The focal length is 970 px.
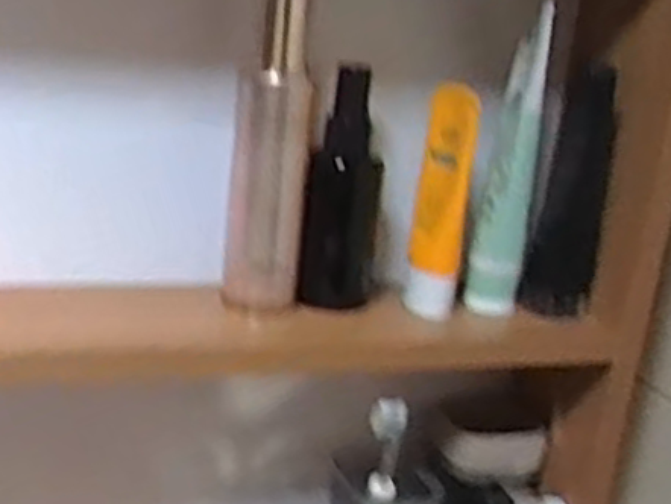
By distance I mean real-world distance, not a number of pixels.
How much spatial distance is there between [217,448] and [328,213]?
0.18 meters

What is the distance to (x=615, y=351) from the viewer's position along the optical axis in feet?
1.92

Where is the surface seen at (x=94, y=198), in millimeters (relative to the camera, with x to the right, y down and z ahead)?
(-139, -31, 559)

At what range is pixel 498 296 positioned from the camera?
0.59m

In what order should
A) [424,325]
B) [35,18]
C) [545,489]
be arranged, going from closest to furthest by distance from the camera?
[35,18], [424,325], [545,489]

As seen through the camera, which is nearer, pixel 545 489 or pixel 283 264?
pixel 283 264

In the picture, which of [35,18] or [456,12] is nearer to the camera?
[35,18]

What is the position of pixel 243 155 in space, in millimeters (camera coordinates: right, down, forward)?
(-49, -51, 524)

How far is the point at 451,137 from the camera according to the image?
551mm

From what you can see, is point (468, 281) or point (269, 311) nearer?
point (269, 311)

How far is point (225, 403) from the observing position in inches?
24.59

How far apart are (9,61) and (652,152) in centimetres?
35.7

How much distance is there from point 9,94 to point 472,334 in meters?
0.30

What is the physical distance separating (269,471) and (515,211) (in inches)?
9.09

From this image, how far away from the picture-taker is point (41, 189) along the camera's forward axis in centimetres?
55.6

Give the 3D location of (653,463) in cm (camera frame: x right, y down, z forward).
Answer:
(22.6, 15.1, 68.9)

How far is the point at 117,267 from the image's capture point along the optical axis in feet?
1.87

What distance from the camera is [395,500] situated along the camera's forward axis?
22.60 inches

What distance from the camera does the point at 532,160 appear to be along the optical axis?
556 mm

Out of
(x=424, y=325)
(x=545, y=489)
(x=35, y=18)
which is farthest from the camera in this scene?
(x=545, y=489)

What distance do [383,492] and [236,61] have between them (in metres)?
0.26

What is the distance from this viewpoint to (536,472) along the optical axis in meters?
0.64

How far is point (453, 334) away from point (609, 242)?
10.8 cm
